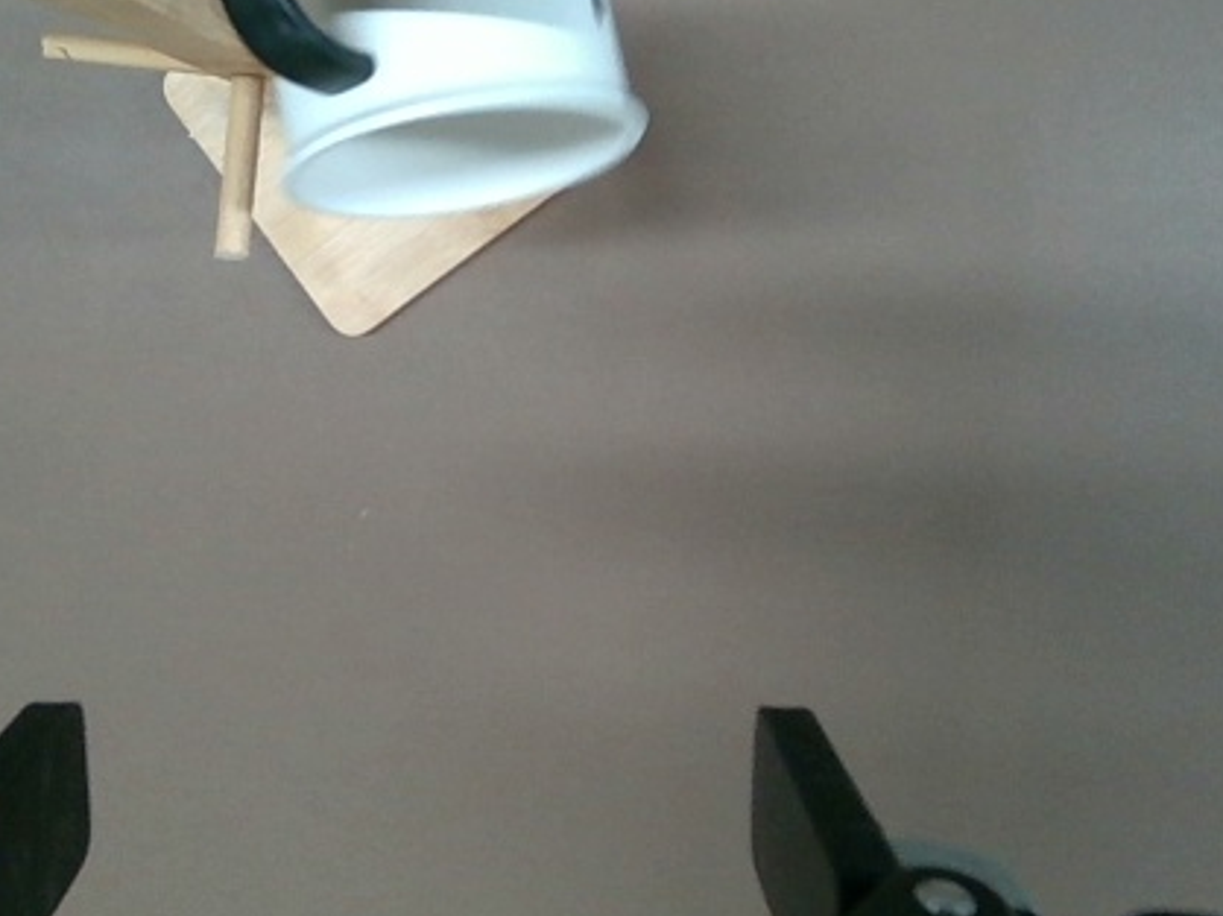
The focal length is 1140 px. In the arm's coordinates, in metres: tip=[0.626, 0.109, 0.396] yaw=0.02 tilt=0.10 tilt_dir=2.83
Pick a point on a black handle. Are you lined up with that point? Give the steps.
Black handle: pixel (270, 21)
Where the gripper would land: (547, 418)
Gap right in the image ~ -0.041 m
Gap up in the image ~ 0.125 m
Image right, in the arm's axes = (cos(yaw), sin(yaw)) = (cos(0.02), sin(0.02)) = (1.000, 0.020)
Image up, in the arm's axes = (-sin(yaw), cos(yaw)) = (-0.020, 1.000)
Move = gap right * image right + gap up * image up = -0.041 * (1.000, 0.020) + 0.125 * (-0.020, 1.000) = (-0.044, 0.124) m
Target = tip + move = (0.626, 0.109) + (-0.044, 0.124) = (0.582, 0.233) m
Length of the move = sqrt((-0.044)**2 + 0.124**2) = 0.132 m
Lined up (within 0.02 m)? 0.132 >= 0.02, so no
